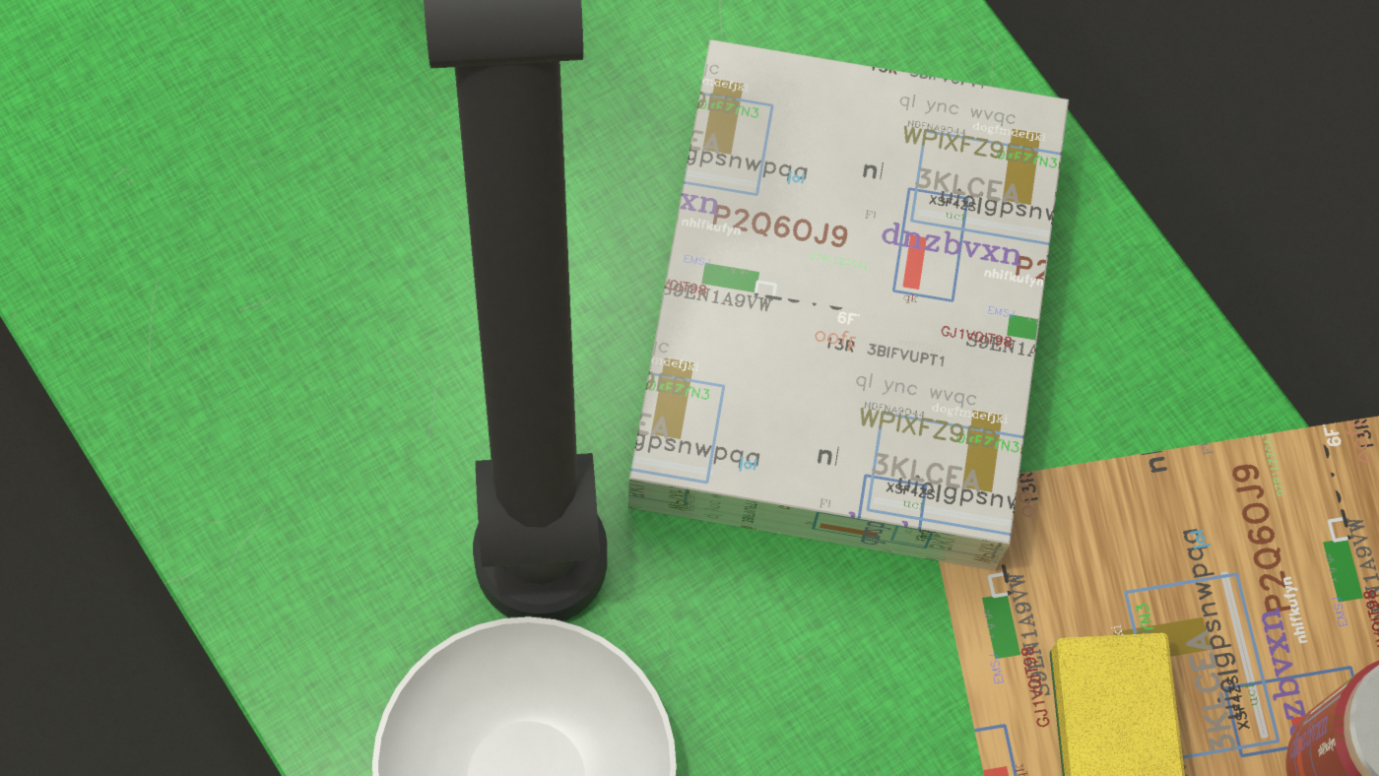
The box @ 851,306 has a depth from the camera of 143 cm.
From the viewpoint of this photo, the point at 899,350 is 143 cm away.
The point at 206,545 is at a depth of 144 cm.
